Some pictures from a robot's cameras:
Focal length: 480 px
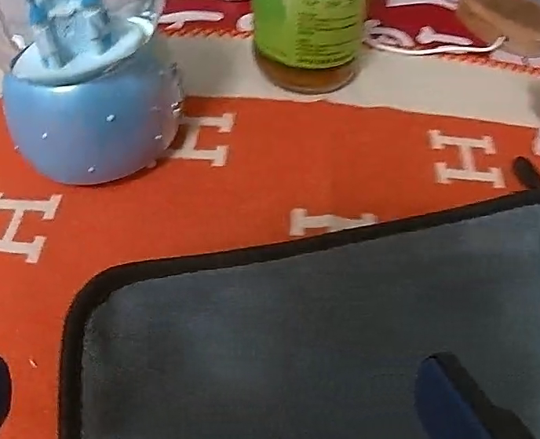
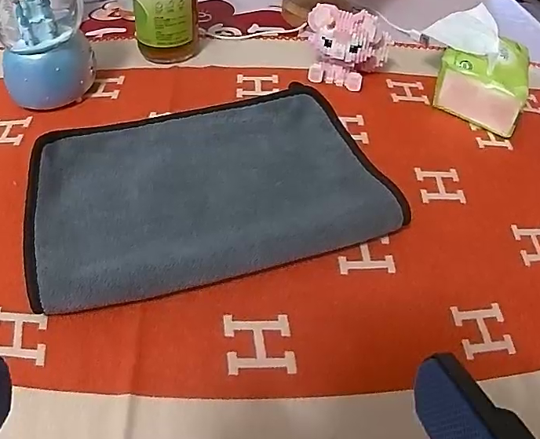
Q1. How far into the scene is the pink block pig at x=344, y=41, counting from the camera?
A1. 49.0 centimetres

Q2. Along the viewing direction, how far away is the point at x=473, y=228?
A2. 40.8 centimetres

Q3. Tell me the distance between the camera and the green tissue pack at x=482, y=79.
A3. 46.6 centimetres

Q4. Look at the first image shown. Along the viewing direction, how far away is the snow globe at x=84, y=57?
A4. 20.8 centimetres

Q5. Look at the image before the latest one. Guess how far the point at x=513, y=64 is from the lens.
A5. 35.4 centimetres

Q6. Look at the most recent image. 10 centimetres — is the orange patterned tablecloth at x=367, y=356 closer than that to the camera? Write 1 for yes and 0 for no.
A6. 0

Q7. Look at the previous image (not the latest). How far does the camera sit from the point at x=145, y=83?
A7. 22.5 centimetres

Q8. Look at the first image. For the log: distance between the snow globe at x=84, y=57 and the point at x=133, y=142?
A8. 5.1 centimetres

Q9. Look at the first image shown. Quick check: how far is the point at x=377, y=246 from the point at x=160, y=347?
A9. 11.4 centimetres

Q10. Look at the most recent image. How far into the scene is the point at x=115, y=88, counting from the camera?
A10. 49.8 centimetres

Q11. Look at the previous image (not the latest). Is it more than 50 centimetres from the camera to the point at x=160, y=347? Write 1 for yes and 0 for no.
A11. 0

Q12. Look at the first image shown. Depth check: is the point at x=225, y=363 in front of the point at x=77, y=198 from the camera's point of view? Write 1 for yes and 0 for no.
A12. 1

